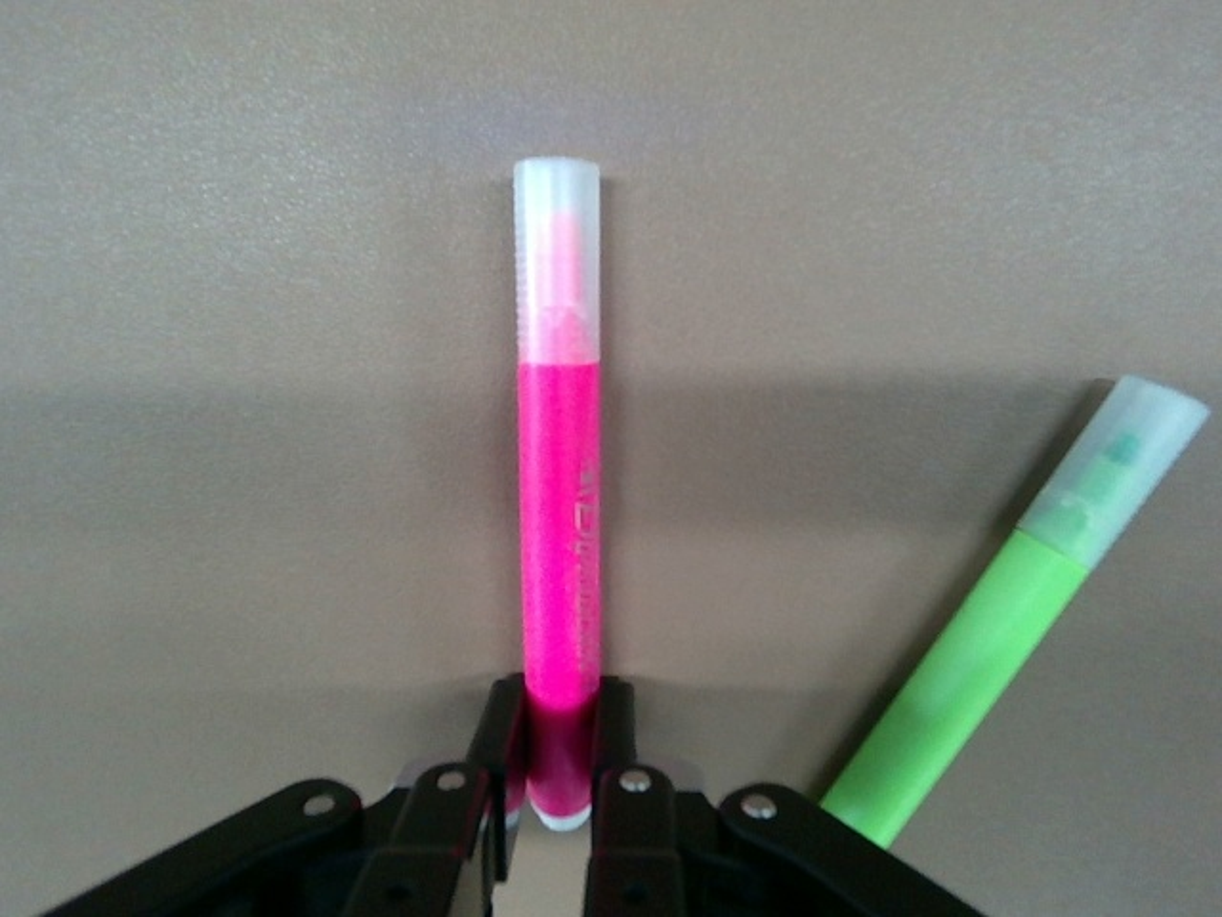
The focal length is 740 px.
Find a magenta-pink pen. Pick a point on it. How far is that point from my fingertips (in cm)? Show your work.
Where the fingertips would meet: pixel (567, 730), depth ≈ 16.4 cm
Magenta-pink pen: pixel (554, 190), depth ≈ 12.4 cm
Forward = object depth − fingertip depth = 12.4 − 16.4 = -4.0 cm
Right of the fingertips ≈ 0.1 cm
Down from the fingertips ≈ -10.5 cm
Distance = √(forward² + right² + down²) = √((-4.0)² + 0.1² + (-10.5)²) = 11.2 cm
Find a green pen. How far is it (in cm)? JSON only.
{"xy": [1142, 425], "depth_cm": 13.4}
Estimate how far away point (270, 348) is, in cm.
14.5
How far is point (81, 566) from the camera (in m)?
0.155
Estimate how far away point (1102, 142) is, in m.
0.134
